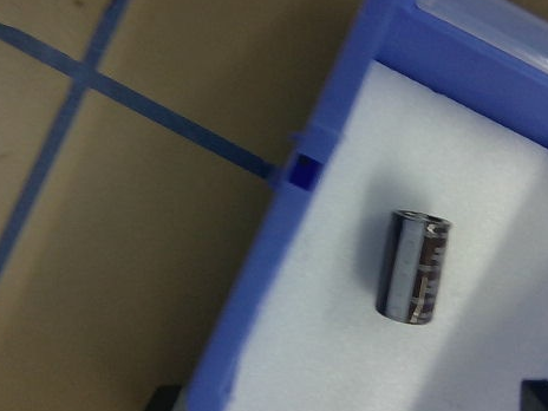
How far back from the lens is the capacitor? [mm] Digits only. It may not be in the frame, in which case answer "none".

287

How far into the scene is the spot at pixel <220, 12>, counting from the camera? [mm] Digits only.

300

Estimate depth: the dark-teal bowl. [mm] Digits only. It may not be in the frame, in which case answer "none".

none

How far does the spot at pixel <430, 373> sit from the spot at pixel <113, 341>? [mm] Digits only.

188

